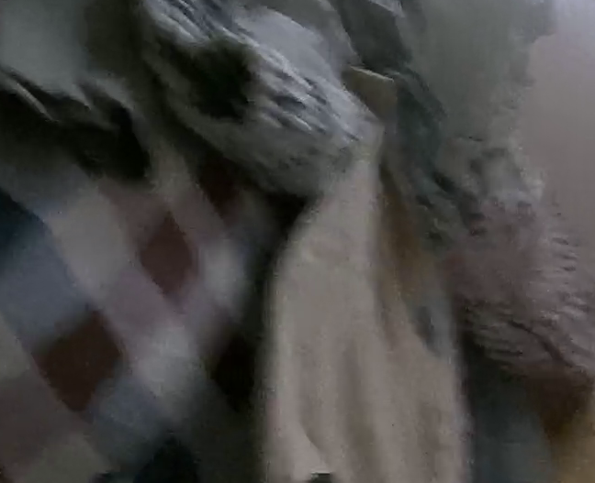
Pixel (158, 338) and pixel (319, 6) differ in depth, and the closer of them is pixel (158, 338).
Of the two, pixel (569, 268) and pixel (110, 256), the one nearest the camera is pixel (110, 256).
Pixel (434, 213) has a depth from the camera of fifty-seven centimetres.
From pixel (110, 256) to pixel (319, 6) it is twenty-six centimetres.
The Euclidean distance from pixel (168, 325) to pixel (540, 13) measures sixty-nine centimetres.
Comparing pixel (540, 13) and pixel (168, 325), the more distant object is pixel (540, 13).
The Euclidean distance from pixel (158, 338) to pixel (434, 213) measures forty-four centimetres.
